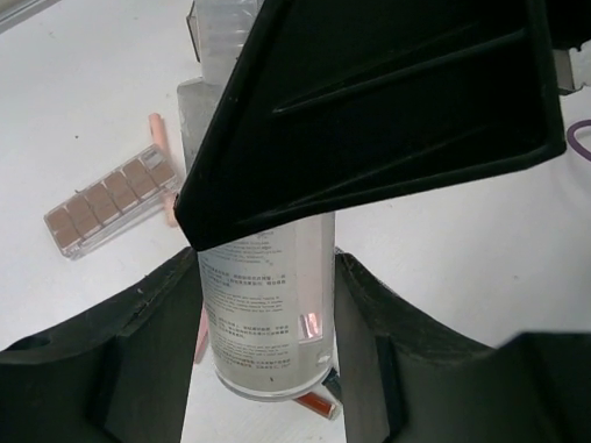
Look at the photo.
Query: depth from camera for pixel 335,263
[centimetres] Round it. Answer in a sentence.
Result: From the viewpoint of this photo, pixel 335,263 is 14 cm away.
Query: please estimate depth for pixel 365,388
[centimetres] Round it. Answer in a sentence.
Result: Seen from the camera, pixel 365,388 lies at a depth of 9 cm.
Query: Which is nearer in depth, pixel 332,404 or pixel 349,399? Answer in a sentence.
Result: Comparing pixel 332,404 with pixel 349,399, the nearer to the camera is pixel 349,399.
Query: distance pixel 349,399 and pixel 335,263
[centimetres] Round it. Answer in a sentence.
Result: In the real scene, pixel 349,399 and pixel 335,263 are separated by 4 cm, point to point.
